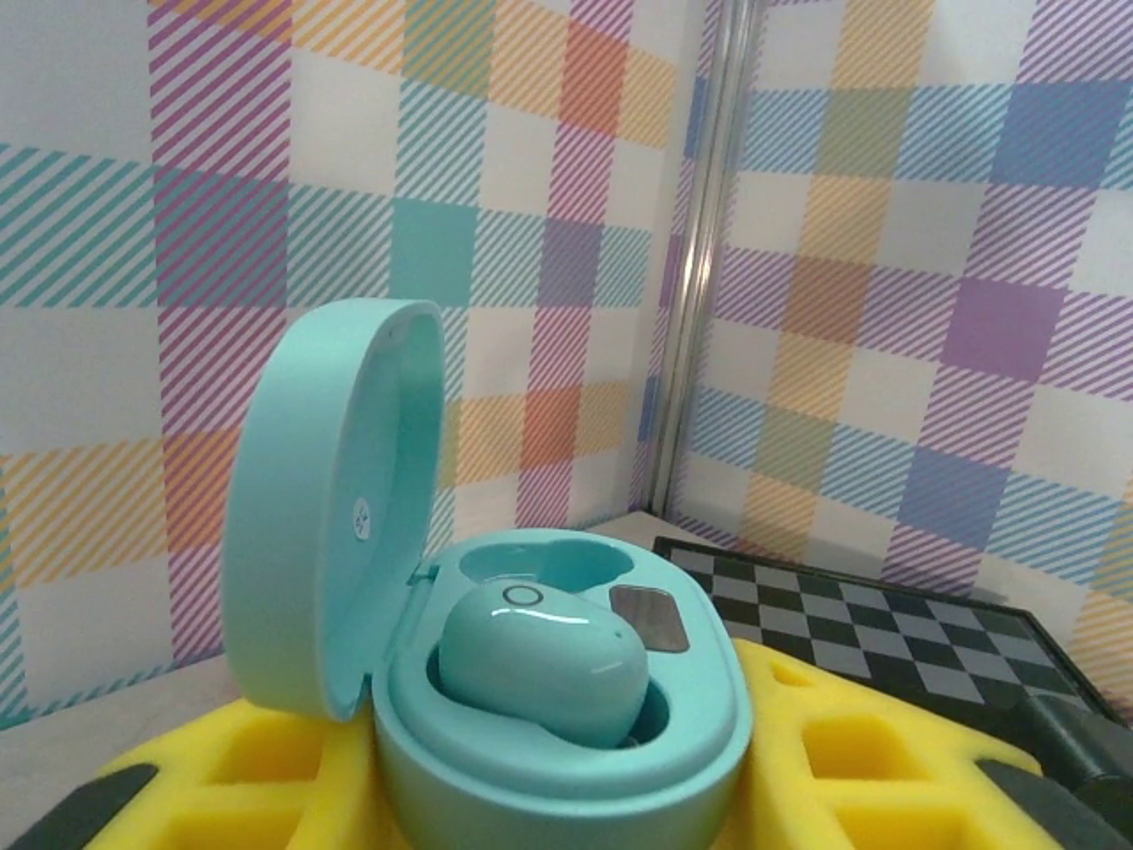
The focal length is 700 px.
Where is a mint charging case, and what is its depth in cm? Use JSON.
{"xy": [301, 647], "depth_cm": 5.6}
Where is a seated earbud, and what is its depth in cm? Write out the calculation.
Pixel: (528, 650)
Opposite edges: (445, 623), (645, 693)
Apparent size = √((645 - 445)² + (693 - 623)²) = 212 px
Real size ≈ 2.0 cm
Depth = focal length × real size / apparent size = 700 × 2.0 / 212 = 6.6 cm
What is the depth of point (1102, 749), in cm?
19.0
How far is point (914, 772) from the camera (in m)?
0.061
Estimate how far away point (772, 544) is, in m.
0.856
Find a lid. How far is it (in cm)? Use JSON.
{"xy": [331, 486], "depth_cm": 5.2}
